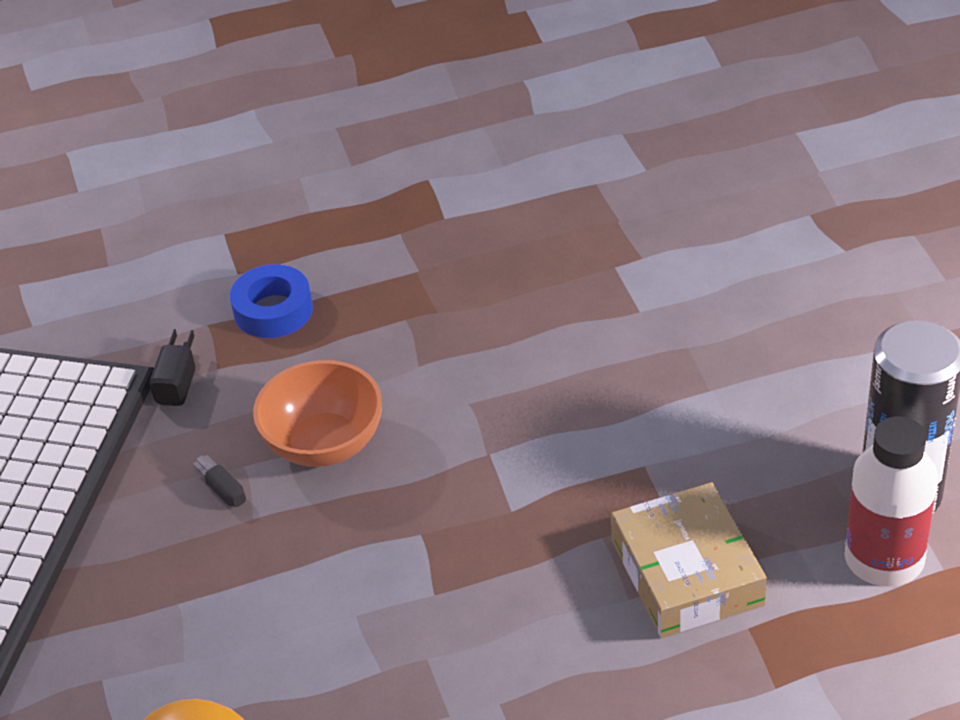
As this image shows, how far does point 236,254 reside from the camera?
143.8 centimetres

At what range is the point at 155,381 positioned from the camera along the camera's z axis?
1.311 m

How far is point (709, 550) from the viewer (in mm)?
1171

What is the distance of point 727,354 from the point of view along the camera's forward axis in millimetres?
1329

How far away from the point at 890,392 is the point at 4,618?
55.8 centimetres

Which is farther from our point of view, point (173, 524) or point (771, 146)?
point (771, 146)

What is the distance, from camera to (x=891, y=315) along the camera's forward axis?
134.6cm

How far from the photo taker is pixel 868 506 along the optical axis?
3.729 feet

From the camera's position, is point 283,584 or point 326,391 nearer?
point 283,584

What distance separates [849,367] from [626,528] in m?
0.228

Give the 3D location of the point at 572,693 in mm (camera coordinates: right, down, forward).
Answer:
(55, 198, 1138)

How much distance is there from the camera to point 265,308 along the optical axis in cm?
136.5

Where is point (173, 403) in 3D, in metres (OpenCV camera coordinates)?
(-0.212, 0.030, 1.324)

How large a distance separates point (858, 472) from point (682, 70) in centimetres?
52.4

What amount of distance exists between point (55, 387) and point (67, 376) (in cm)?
1.2

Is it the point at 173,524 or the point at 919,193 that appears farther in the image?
the point at 919,193

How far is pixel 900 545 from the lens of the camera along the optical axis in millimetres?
1150
